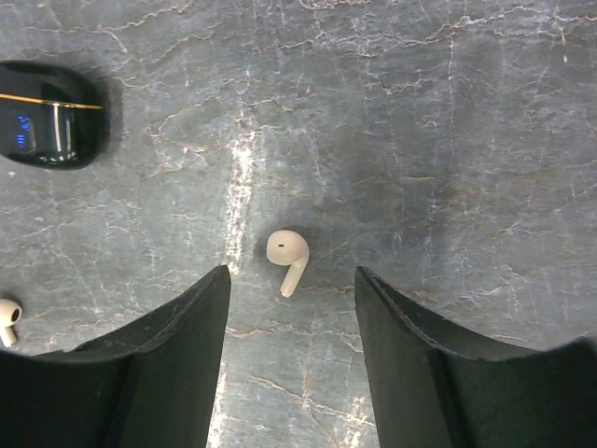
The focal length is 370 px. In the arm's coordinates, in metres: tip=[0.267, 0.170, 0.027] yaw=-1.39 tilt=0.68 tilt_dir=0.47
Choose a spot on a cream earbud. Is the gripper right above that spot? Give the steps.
Cream earbud: pixel (286, 246)
Where the gripper would land: (297, 268)
Gap right in the image ≈ -0.003 m
Gap up in the image ≈ 0.011 m
Image right, in the arm's axes = (cos(yaw), sin(yaw)) = (cos(-1.39), sin(-1.39)) = (0.180, -0.984)
Image up, in the arm's axes = (-sin(yaw), cos(yaw)) = (0.984, 0.180)
Move = gap right × image right + gap up × image up = -0.003 × (0.180, -0.984) + 0.011 × (0.984, 0.180) = (0.010, 0.005) m
New position = tip + move = (0.267, 0.170) + (0.010, 0.005) = (0.277, 0.175) m
Distance to move = √(0.010² + 0.005²) = 0.011 m
Lined up (within 0.02 m)? 0.011 < 0.02, so yes
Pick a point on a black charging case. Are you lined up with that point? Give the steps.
Black charging case: pixel (52, 109)
Where the gripper would land: (297, 268)
Gap right in the image ≈ -0.098 m
Gap up in the image ≈ 0.068 m
Image right, in the arm's axes = (cos(yaw), sin(yaw)) = (cos(-1.39), sin(-1.39)) = (0.180, -0.984)
Image up, in the arm's axes = (-sin(yaw), cos(yaw)) = (0.984, 0.180)
Move = gap right × image right + gap up × image up = -0.098 × (0.180, -0.984) + 0.068 × (0.984, 0.180) = (0.049, 0.109) m
New position = tip + move = (0.267, 0.170) + (0.049, 0.109) = (0.316, 0.279) m
Distance to move = √(0.049² + 0.109²) = 0.120 m
Lined up (within 0.02 m)? 0.120 ≥ 0.02, so no
